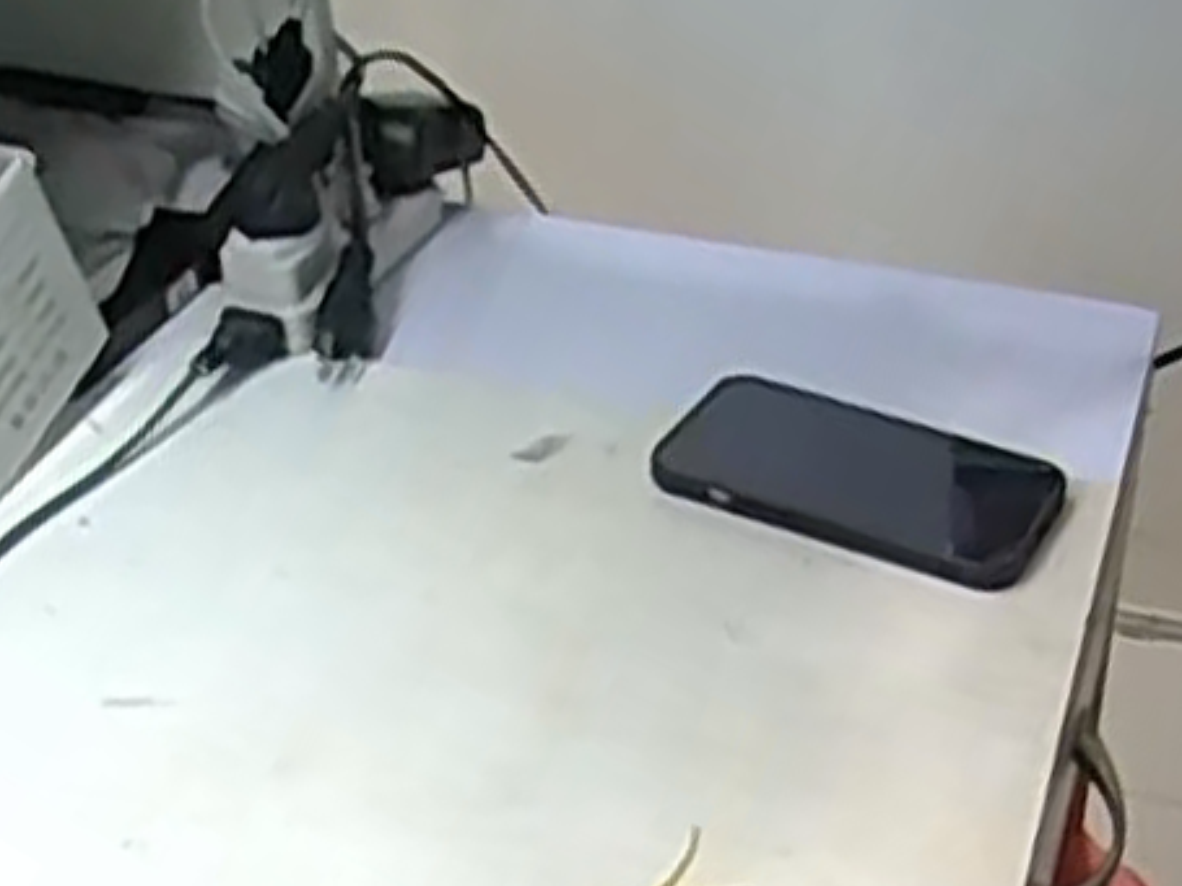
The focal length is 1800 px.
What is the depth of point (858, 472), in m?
0.682
